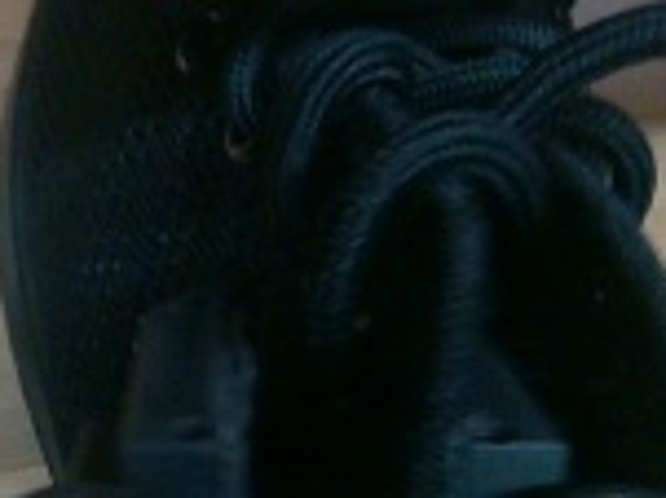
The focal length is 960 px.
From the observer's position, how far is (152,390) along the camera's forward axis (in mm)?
84

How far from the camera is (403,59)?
11.1 cm

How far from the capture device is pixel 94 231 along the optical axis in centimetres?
13.6

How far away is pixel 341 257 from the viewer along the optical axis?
0.095 m

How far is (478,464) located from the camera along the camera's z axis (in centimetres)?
8.1

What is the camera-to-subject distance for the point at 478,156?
0.325 ft

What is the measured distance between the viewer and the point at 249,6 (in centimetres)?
12.8
